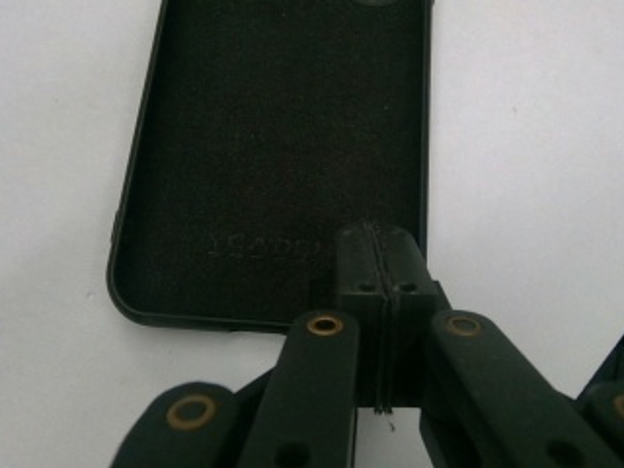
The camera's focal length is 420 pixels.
Prompt: Give the depth of the point at (556, 51) relative to the camera. [cm] Use a full sentence.
Response: The point at (556, 51) lies at roughly 13.6 cm from the camera.

Prompt: Range to the point at (441, 273) in cm? Use a full sentence.
Response: In camera coordinates, the point at (441, 273) has a depth of 11.6 cm.

Prompt: Distance of the point at (12, 297) from the lens in cm? Use a full sentence.
Response: Relative to the camera, the point at (12, 297) sits at a depth of 10.9 cm.

Prompt: Find the distance between the point at (215, 277) and the camera. [cm] Use a full sentence.
Response: The image puts the point at (215, 277) at a depth of 10.1 cm.

Prompt: Please compute the straight-line distance between the point at (195, 240) and the point at (556, 51). [cm] Use a full sentence.
Response: The segment joining the point at (195, 240) and the point at (556, 51) has a length of 12.9 cm.

